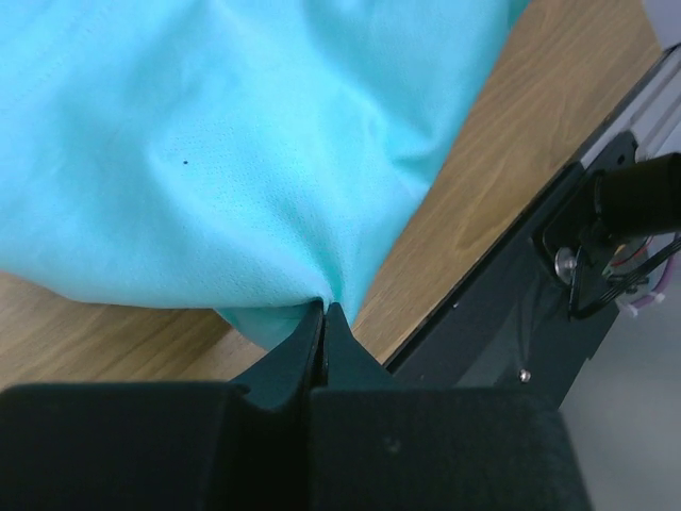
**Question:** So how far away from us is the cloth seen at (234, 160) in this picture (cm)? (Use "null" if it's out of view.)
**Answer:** I'd estimate 14 cm.

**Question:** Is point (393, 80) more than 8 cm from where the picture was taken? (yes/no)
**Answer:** Yes.

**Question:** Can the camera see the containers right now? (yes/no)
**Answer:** No.

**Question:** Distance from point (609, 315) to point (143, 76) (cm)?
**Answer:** Roughly 39 cm.

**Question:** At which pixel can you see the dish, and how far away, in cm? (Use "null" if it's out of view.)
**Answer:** null

